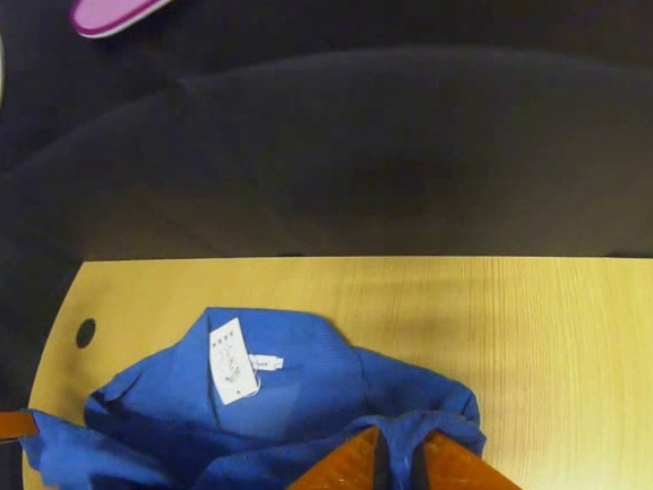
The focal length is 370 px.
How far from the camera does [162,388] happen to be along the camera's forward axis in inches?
13.15

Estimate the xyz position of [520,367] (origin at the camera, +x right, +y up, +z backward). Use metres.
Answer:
(0.151, -0.108, -0.241)

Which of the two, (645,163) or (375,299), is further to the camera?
(375,299)

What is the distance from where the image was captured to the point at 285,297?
372 mm

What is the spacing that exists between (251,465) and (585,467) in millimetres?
240

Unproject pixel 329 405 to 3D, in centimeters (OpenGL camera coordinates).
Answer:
(-0.1, -14.6, -26.7)

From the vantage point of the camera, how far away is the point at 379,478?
0.089 m

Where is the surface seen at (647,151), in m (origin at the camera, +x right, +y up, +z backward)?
(0.201, 0.080, -0.158)

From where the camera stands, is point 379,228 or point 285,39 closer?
point 285,39

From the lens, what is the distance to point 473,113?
187 millimetres

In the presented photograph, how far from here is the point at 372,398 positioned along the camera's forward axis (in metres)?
0.261

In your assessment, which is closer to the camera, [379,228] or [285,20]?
[285,20]

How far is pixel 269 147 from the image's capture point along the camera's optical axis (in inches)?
9.90

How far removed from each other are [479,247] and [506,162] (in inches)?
4.70

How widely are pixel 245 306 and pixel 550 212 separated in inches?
12.46

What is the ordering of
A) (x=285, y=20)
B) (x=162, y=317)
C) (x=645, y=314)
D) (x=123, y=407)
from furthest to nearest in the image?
(x=162, y=317), (x=123, y=407), (x=645, y=314), (x=285, y=20)

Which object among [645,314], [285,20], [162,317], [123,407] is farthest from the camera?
[162,317]

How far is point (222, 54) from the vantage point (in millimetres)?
182

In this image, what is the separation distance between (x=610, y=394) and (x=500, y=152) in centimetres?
22.8

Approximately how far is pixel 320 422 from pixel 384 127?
0.253 metres

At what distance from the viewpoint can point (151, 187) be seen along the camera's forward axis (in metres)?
0.322

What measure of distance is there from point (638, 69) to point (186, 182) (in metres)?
0.345

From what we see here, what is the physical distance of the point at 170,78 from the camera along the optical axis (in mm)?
202
